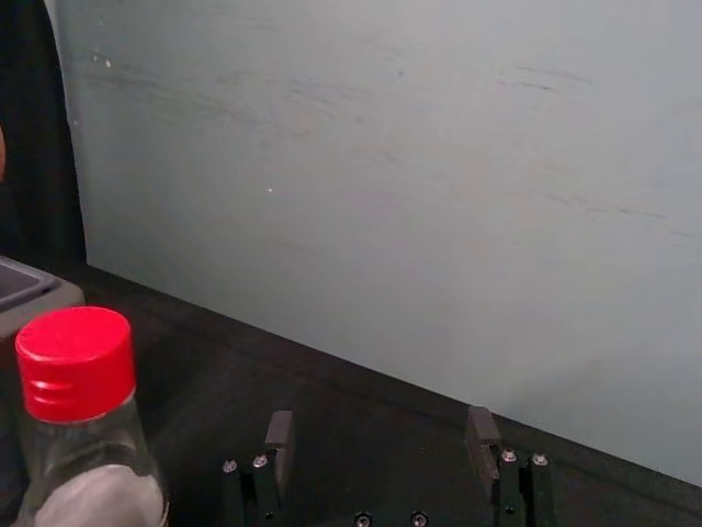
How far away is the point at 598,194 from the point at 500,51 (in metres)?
0.22

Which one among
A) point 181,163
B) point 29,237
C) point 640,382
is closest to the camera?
point 640,382

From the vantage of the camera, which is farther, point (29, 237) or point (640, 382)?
point (29, 237)

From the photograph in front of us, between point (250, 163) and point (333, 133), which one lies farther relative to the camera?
point (250, 163)

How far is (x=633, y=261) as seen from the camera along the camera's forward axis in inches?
22.70

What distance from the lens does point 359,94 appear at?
2.011ft

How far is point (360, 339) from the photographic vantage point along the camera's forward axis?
77.6cm

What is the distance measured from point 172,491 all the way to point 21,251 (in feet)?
1.40

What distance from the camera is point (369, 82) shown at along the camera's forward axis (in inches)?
23.72

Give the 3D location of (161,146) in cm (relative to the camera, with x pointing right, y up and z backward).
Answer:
(-32.8, 20.6, -74.9)

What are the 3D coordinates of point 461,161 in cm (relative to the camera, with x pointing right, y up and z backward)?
(15.5, 14.3, -60.3)

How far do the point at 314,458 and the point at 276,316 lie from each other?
0.52m

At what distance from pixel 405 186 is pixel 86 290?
432 millimetres

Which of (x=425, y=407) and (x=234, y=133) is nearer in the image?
(x=425, y=407)

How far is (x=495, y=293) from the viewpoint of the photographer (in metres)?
0.66

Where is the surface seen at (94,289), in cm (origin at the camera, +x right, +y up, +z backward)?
(-27.4, -2.7, -46.1)

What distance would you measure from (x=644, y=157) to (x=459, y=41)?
0.27 metres

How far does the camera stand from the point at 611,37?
0.49m

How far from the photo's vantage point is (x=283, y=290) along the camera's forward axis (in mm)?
787

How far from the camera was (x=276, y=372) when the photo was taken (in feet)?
1.27

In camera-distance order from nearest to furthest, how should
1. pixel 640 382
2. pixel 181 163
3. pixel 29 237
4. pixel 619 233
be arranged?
1. pixel 619 233
2. pixel 640 382
3. pixel 181 163
4. pixel 29 237

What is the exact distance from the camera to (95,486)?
0.462 feet

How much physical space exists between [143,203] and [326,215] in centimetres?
37.2
